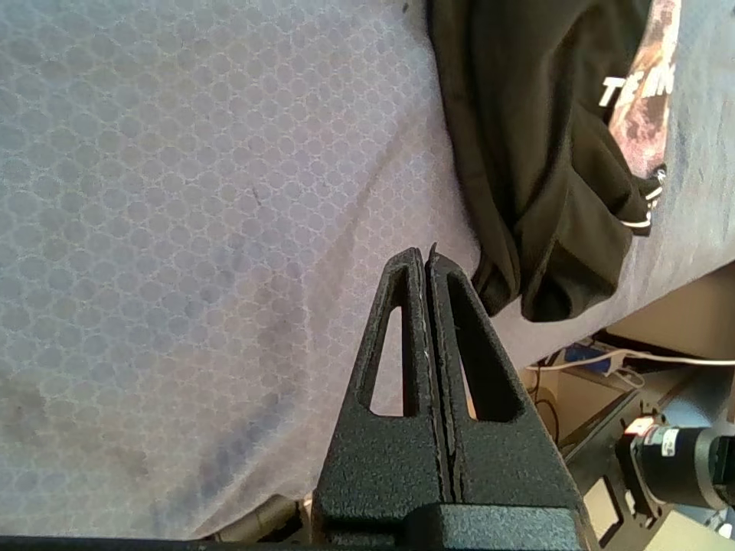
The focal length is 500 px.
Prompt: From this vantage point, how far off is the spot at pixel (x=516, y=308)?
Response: 35.5cm

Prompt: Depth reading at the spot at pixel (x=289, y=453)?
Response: 23.4cm

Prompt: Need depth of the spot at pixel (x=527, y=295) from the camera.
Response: 30.6cm

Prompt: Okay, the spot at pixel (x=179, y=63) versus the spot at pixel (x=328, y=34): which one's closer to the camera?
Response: the spot at pixel (x=179, y=63)

